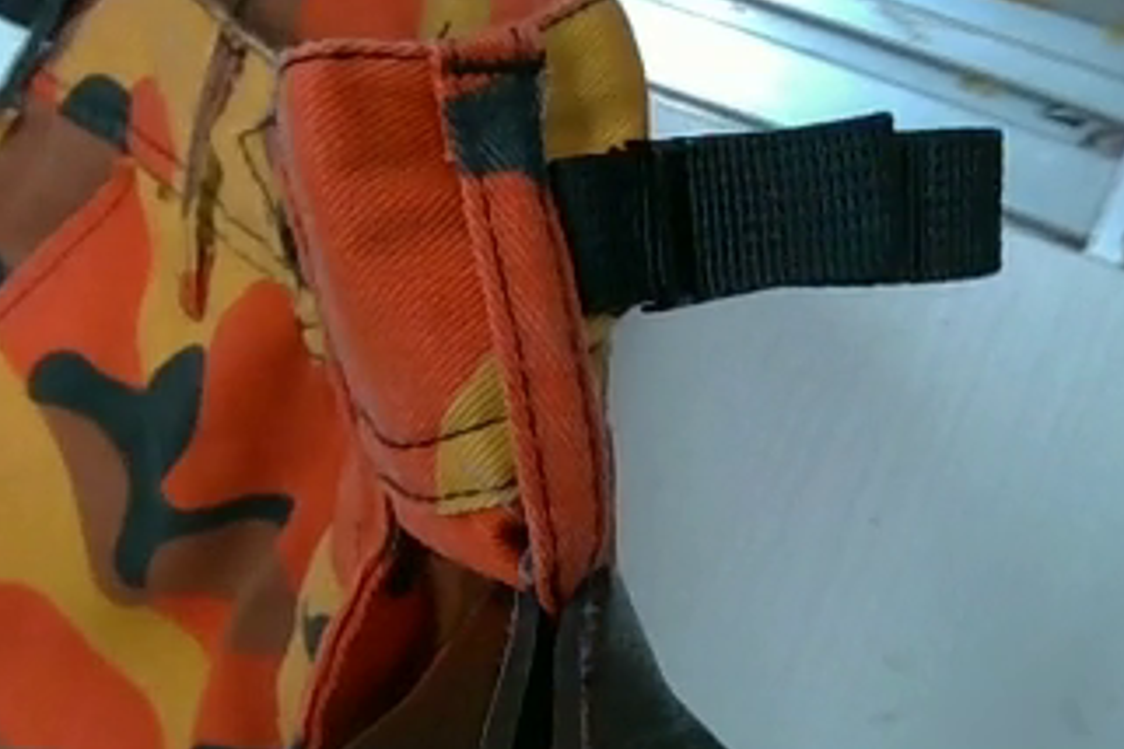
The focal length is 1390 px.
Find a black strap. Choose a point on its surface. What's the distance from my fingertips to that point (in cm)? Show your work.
Where the fingertips would meet: at (560, 599), depth ≈ 14.9 cm
Black strap: at (779, 208), depth ≈ 13.6 cm
Forward = object depth − fingertip depth = 13.6 − 14.9 = -1.3 cm
Right of the fingertips ≈ 2.2 cm
Down from the fingertips ≈ -4.0 cm
Straight-line distance = √(forward² + right² + down²) = √((-1.3)² + 2.2² + (-4.0)²) = 4.7 cm
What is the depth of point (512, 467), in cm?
13.3
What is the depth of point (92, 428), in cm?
31.9
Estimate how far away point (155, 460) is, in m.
0.312
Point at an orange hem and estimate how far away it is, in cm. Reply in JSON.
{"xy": [502, 306], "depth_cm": 12.9}
